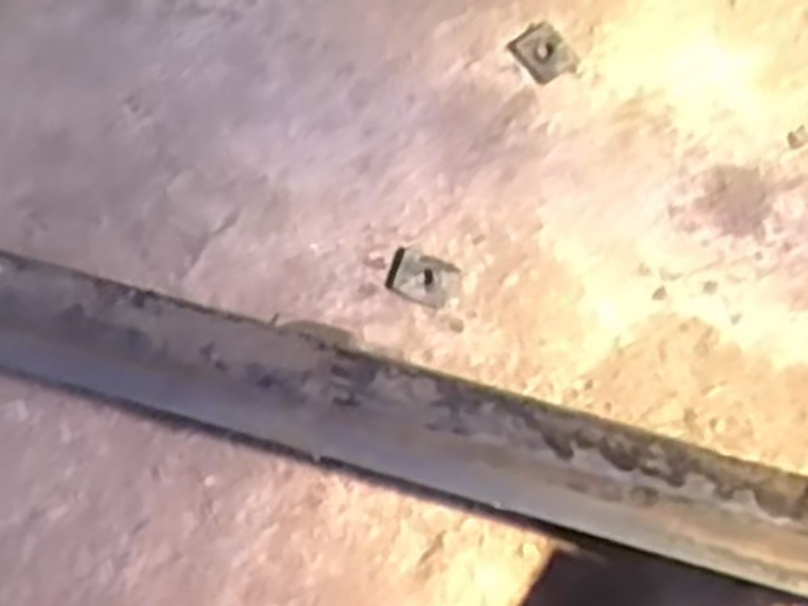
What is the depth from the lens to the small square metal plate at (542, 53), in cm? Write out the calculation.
Edges: (531, 24), (568, 73)
True size across the line of sight ≈ 4.1 cm
Apparent size = √((568 − 531)² + (73 − 24)²) = 61 px
Focal length ≈ 1150 px
Distance = focal length × true size / apparent size = 1150 × 4.1 / 61 = 77.3 cm
